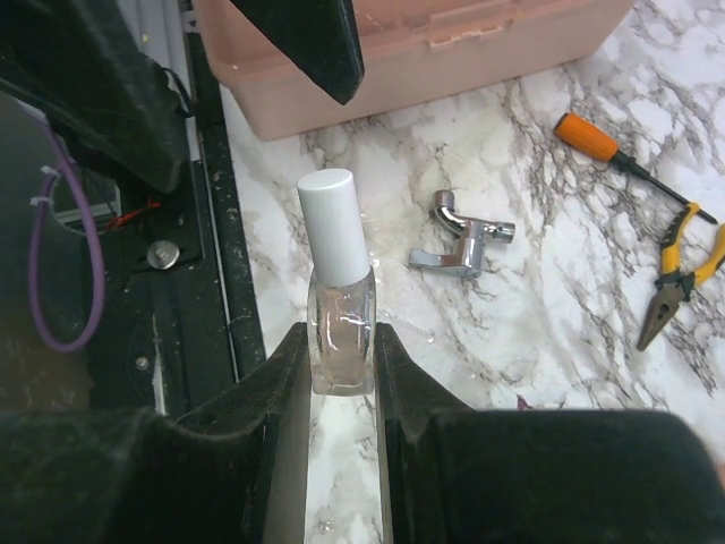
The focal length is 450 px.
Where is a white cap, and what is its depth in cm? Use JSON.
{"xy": [329, 198], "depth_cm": 11.4}
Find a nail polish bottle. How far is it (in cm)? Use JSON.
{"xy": [341, 300], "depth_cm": 12.9}
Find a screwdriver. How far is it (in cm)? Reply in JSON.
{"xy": [572, 129], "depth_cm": 44.9}
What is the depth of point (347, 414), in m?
0.077
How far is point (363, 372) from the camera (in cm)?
10.0
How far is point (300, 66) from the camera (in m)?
0.153
